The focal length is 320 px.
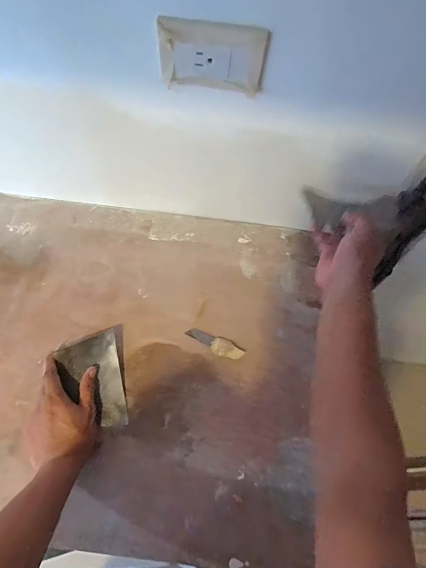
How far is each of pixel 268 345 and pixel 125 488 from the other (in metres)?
0.307

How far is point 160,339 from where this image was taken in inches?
21.97

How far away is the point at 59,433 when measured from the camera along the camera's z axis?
16.92 inches

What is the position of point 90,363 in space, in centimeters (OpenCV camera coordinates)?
(-19.5, 12.6, 51.5)

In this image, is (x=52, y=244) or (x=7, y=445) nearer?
(x=7, y=445)

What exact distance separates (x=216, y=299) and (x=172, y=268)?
4.03 inches

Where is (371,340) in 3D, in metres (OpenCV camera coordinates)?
(0.185, 0.066, 0.378)

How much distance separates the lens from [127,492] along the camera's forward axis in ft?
1.551

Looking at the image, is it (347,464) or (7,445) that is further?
(7,445)

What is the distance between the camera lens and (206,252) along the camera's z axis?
0.630m

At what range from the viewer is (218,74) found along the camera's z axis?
392 millimetres

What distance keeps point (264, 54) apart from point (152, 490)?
1.941 ft

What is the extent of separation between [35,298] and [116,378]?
0.218 m

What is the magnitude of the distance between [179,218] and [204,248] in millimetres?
87

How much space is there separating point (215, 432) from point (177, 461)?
0.230 feet

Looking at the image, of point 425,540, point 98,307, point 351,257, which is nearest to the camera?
point 351,257

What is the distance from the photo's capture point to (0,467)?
1.568ft

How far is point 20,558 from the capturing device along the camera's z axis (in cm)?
30.5

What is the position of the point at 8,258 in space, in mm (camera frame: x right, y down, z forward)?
(-382, -49, 607)

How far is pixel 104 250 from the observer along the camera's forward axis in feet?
2.037

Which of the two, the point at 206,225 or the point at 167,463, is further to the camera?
the point at 206,225

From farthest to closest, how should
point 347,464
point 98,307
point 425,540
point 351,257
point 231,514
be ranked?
point 425,540 > point 98,307 > point 231,514 > point 351,257 > point 347,464

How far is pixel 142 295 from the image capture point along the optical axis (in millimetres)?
590
